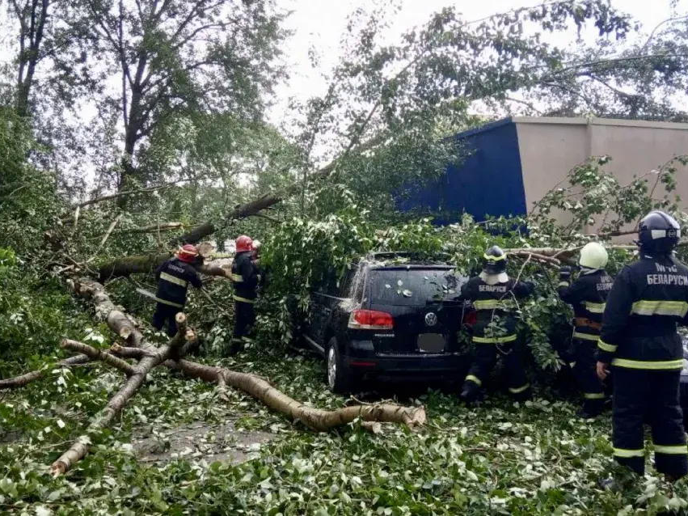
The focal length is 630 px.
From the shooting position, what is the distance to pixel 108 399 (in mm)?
5638

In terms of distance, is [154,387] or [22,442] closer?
[22,442]

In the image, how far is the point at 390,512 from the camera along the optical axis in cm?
342

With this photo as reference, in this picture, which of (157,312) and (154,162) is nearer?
(157,312)

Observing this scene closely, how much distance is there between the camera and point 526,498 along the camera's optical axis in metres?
3.71

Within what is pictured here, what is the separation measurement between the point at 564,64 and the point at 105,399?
9.47 metres

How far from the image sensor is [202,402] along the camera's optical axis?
6339 mm

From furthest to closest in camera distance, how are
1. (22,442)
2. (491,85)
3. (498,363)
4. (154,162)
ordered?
(154,162), (491,85), (498,363), (22,442)

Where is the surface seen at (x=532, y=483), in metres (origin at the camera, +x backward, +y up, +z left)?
(-3.99, -1.42, -1.19)

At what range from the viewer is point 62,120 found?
18694mm

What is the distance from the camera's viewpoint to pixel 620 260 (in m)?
6.71

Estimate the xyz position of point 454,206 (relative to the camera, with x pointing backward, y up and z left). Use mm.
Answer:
(-11811, 958, -2067)

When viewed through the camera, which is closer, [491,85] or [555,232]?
[555,232]

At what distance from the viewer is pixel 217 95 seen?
61.9ft

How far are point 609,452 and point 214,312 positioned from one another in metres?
6.41

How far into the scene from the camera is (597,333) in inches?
238

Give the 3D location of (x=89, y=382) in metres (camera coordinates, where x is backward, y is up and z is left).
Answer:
(-5.66, -1.11, 2.27)

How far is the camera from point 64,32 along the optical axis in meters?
18.6

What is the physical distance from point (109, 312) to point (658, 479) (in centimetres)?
706

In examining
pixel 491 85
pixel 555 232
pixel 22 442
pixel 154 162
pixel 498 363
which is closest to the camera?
pixel 22 442

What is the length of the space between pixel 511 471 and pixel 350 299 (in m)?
2.83

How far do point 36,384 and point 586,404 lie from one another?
491 cm

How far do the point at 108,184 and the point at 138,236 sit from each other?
21.3 feet
